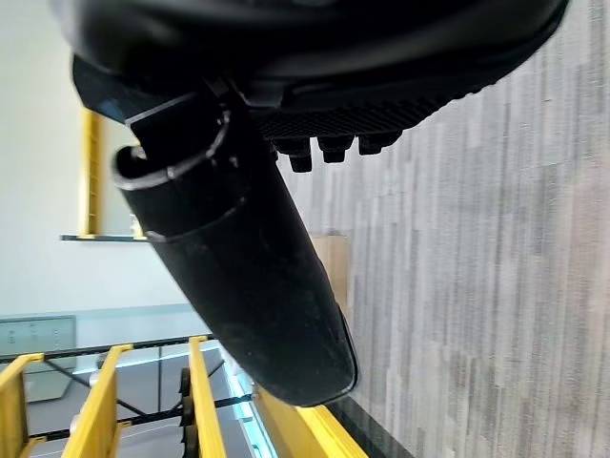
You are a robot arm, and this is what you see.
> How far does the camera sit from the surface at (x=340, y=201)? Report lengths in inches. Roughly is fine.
about 55in
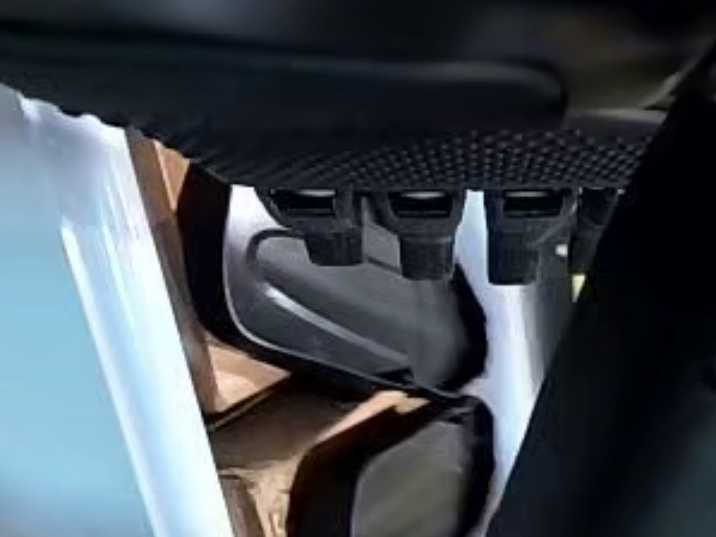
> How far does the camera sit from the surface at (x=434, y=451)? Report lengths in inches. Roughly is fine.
about 20in
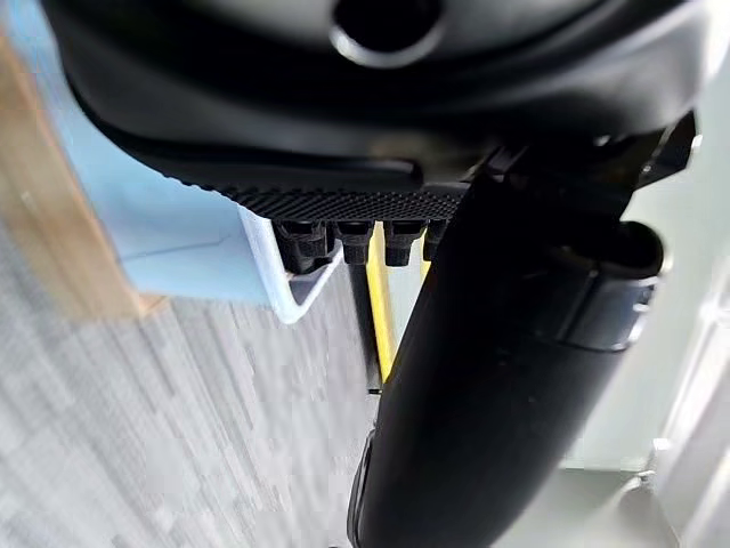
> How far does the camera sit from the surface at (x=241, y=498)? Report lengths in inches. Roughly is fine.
about 47in
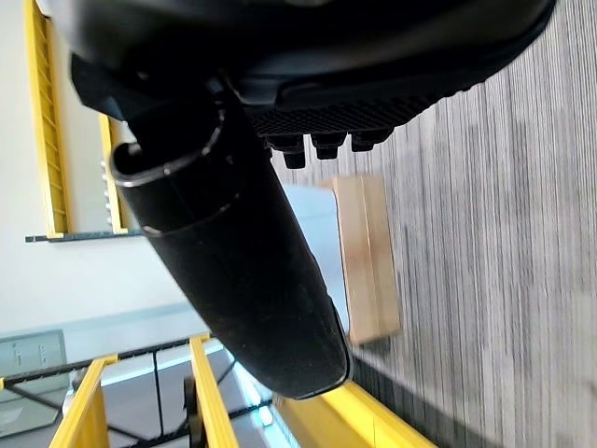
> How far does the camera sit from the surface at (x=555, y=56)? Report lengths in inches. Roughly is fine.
about 20in
